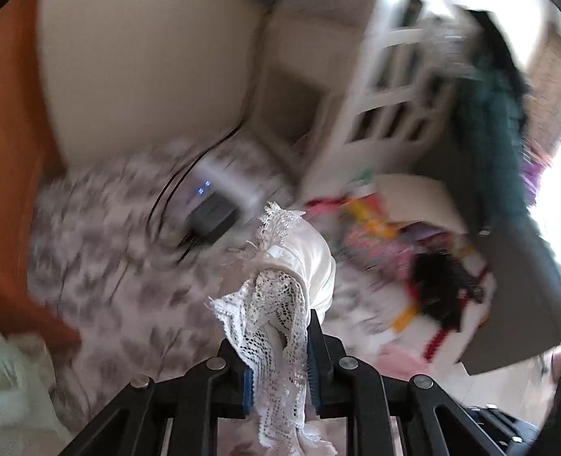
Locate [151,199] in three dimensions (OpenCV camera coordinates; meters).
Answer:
(-0.209, -0.050, 0.367)

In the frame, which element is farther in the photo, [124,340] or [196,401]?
[124,340]

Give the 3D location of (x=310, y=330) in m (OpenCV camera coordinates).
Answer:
(0.013, 0.043, 0.098)

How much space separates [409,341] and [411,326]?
0.028m

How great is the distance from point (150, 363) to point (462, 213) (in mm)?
654

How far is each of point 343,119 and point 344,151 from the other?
0.081 m

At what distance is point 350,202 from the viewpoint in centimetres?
42.4

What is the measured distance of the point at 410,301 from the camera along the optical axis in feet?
1.216

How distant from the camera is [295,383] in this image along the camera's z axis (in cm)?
9.1

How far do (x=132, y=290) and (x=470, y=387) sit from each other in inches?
23.76

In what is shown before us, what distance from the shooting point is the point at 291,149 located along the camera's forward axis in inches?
22.55

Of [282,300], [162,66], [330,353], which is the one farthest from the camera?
[162,66]

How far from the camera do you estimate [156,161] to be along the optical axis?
424 millimetres

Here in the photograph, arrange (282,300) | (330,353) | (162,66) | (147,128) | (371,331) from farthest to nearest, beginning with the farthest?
(147,128) > (162,66) > (371,331) > (282,300) > (330,353)

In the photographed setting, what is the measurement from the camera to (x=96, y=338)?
0.221 metres

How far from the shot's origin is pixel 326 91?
363 millimetres

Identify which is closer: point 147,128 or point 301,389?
point 301,389

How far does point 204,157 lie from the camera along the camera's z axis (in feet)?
1.489

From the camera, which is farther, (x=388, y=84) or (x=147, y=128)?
(x=147, y=128)

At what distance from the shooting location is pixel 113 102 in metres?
0.351

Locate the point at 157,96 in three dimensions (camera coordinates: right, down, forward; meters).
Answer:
(-0.237, -0.265, 0.400)

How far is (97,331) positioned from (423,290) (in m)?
0.482

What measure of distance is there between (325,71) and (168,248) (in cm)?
36.3
